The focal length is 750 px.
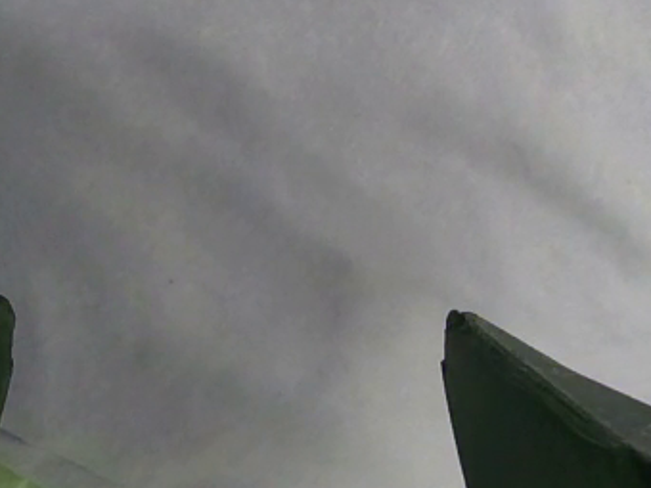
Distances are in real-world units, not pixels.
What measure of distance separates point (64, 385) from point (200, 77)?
0.258 feet

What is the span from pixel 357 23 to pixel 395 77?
0.017m

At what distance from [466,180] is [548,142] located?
0.089ft

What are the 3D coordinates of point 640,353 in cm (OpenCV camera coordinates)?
(10.5, 3.7, 26.2)

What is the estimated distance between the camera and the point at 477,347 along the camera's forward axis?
130 millimetres

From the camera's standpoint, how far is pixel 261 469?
0.686 ft

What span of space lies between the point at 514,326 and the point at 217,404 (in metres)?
0.094

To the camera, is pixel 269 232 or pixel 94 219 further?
pixel 269 232

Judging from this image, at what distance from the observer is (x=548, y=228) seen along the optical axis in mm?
222

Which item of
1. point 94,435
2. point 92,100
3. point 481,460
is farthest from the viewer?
point 94,435

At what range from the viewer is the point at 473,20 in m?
0.184

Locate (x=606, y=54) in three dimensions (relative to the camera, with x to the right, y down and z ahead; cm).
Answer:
(7.5, -5.1, 20.6)

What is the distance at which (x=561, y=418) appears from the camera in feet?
0.312

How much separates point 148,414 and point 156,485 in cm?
2.3

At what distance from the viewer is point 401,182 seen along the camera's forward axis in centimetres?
19.3

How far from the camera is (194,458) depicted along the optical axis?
7.76 inches

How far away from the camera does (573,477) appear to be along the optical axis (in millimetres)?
92

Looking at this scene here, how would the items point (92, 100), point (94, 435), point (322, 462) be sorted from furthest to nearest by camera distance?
point (322, 462) > point (94, 435) > point (92, 100)

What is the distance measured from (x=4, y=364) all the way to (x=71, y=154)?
45 millimetres

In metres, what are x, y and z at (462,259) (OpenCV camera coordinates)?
(0.037, 0.004, 0.212)

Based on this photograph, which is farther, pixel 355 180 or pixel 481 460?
pixel 355 180

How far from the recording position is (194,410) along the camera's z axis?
0.628 feet

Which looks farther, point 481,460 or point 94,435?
point 94,435
